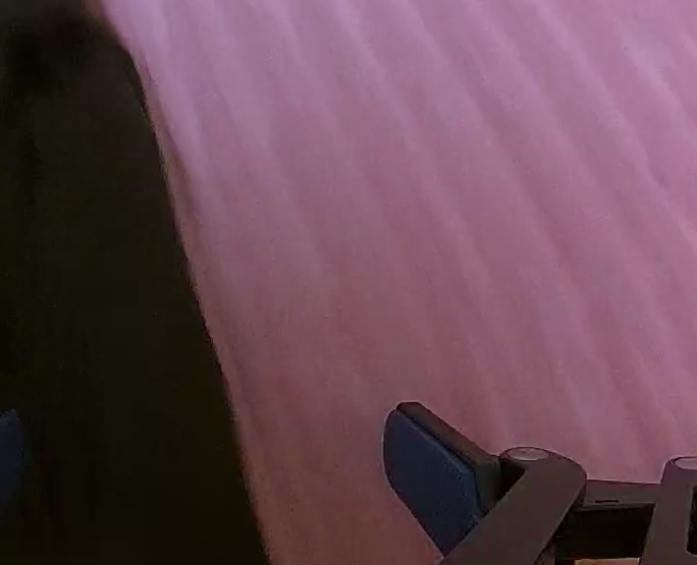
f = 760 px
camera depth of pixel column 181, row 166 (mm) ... 182
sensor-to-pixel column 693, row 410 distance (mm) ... 150
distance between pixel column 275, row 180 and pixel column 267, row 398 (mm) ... 52
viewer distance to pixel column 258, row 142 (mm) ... 182
